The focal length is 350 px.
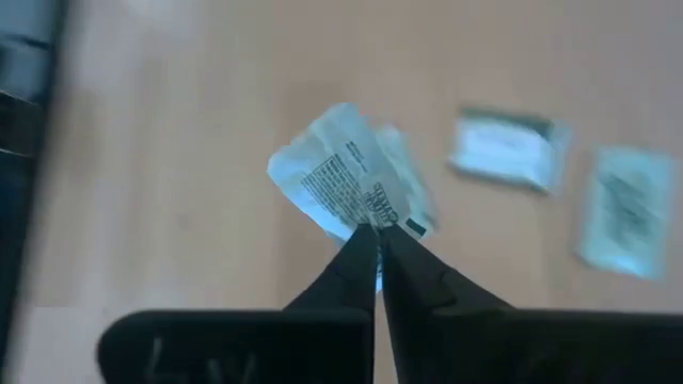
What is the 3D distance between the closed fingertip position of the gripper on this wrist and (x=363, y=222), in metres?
0.009

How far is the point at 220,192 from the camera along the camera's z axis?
219 mm

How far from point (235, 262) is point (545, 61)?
0.693 ft

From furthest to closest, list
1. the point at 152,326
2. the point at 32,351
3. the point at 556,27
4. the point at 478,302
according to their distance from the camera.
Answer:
the point at 32,351 > the point at 556,27 > the point at 478,302 > the point at 152,326

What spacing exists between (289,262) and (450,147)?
0.365 feet

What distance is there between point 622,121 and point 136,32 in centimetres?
32.8

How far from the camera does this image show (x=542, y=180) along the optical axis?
0.178 metres

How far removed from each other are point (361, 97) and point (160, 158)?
0.463 feet

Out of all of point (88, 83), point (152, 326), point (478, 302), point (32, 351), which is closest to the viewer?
point (152, 326)

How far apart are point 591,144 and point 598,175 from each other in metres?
0.017

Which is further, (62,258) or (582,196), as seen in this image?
(62,258)

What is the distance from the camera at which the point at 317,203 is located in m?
0.109

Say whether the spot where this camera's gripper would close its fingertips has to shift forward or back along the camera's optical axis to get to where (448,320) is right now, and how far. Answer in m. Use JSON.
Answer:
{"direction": "back", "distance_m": 0.054}

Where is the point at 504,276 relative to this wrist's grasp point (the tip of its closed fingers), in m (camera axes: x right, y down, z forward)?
(0.071, 0.025, 0.064)

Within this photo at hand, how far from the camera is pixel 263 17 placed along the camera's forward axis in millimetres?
242

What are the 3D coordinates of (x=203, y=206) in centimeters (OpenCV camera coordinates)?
(-8.7, 1.0, 21.9)

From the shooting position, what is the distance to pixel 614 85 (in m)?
0.181

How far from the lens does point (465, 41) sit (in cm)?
20.5

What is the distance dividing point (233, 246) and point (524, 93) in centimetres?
18.9

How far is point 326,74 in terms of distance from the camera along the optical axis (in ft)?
0.724

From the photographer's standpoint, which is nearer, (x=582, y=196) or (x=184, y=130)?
(x=582, y=196)

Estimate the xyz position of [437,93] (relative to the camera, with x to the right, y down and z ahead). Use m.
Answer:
(0.056, -0.056, 0.202)

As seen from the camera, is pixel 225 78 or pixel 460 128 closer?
pixel 460 128

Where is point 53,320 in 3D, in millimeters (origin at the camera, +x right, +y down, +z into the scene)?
(-188, 85, 226)

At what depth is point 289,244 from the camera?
0.201 m

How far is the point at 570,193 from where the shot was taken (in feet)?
0.572

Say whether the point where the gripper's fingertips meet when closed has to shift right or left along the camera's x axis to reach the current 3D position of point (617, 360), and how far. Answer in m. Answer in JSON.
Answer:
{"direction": "right", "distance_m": 0.018}
